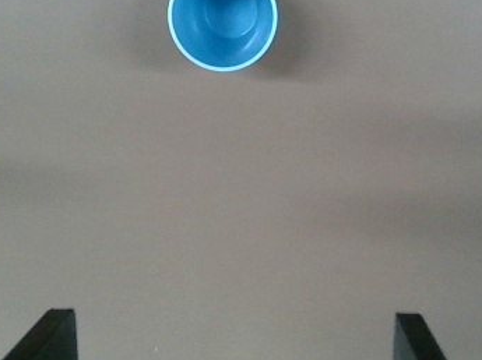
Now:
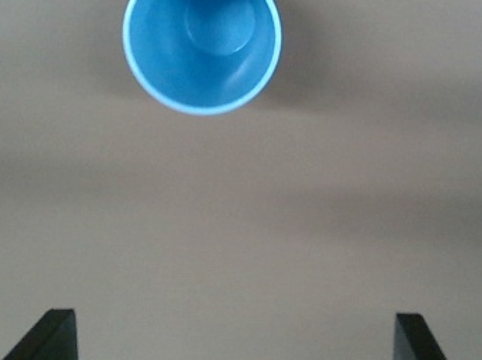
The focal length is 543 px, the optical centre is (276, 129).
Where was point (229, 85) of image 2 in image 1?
[238, 56]
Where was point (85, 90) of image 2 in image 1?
[127, 65]
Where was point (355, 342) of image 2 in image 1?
[337, 268]
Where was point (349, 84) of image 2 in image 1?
[329, 60]
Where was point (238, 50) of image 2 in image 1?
[244, 34]
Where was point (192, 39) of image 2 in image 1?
[209, 26]
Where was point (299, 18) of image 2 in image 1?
[290, 10]
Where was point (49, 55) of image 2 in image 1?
[100, 38]
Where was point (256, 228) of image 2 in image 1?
[258, 174]
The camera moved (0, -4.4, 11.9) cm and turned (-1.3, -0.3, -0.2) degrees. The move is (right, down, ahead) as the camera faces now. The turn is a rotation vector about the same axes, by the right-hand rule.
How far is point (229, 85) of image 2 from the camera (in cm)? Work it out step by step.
In image 1: (238, 56)
Lens distortion: small
Without the rotation = (238, 56) rotated by (1.3, 0.3, 0.2) degrees = (241, 43)
Disparity in y = 43 − 85 = -42 px
Pixels from centre = 43 − 129 = -86 px
Depth = (focal length × move down − pixels from centre × move ahead) ÷ disparity = (543 × (-4.4) − (-86) × 11.9) ÷ (-42) = (-2389.2 − (-1023.4)) ÷ (-42) = -1365.8 ÷ (-42) = 32.5 cm
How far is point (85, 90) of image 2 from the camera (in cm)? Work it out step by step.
In image 1: (127, 65)
Lens distortion: small
Without the rotation = (127, 65) rotated by (1.3, 0.3, 0.2) degrees = (130, 52)
Disparity in x = 130 − 85 = 45 px
Pixels from centre = 130 − 276 = -146 px
Depth = (focal length × move right − pixels from centre × move ahead) ÷ disparity = (543 × 0 − (-146) × 11.9) ÷ 45 = (0 − (-1737.4)) ÷ 45 = 1737.4 ÷ 45 = 38.6 cm
